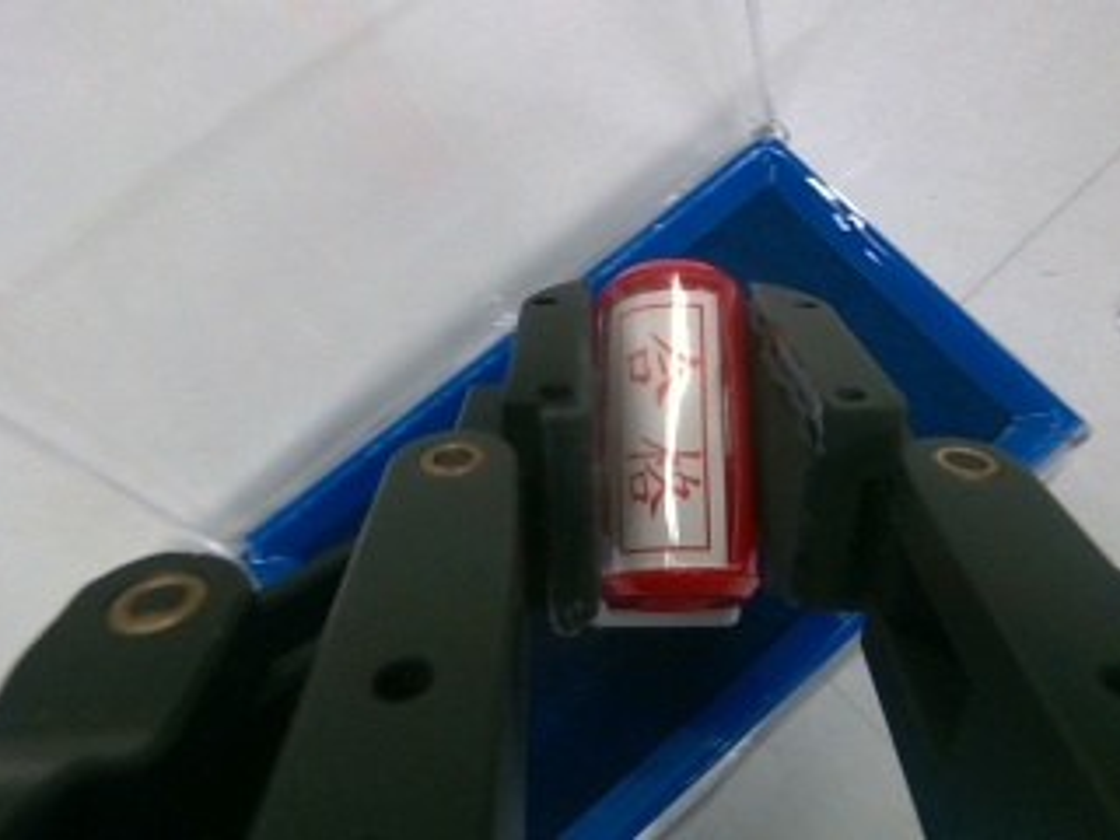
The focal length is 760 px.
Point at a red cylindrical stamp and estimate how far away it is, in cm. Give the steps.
Pixel: (670, 309)
Edge pixels: (671, 260), (681, 610)
Size in the image = sqrt((681 - 671)^2 + (610 - 260)^2) = 350 px
Real size ≈ 4.9 cm
Depth = focal length * real size / size in the image = 760 * 4.9 / 350 = 10.6 cm
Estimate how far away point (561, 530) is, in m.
0.088
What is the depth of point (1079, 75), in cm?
17.4
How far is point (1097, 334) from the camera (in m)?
0.156
